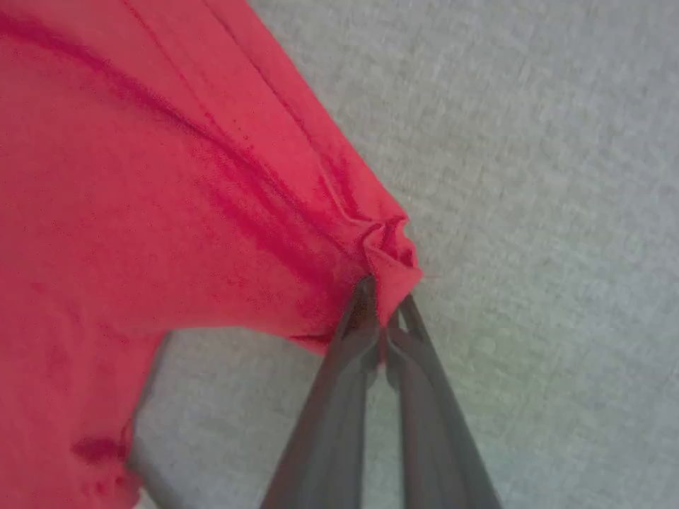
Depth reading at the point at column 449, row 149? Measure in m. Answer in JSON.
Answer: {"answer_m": 0.10}
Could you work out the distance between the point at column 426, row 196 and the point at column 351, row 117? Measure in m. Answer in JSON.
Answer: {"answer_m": 0.03}
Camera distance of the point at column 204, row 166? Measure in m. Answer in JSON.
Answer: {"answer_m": 0.10}
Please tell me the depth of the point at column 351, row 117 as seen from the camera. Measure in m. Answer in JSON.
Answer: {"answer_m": 0.11}
